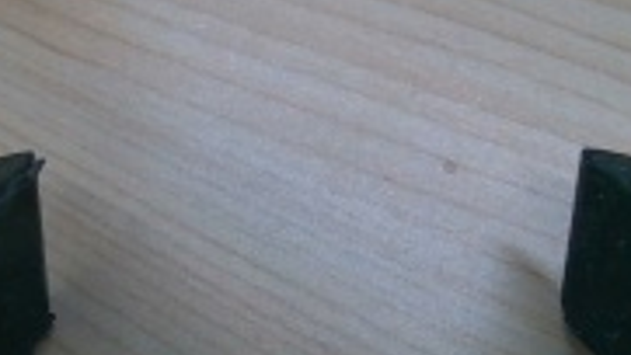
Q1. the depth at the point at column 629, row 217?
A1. 3.2 inches

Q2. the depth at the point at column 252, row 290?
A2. 4.2 inches

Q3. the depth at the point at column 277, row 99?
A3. 4.8 inches

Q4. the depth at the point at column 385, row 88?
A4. 4.9 inches

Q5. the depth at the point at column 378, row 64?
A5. 5.0 inches

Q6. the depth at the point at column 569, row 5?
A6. 5.3 inches

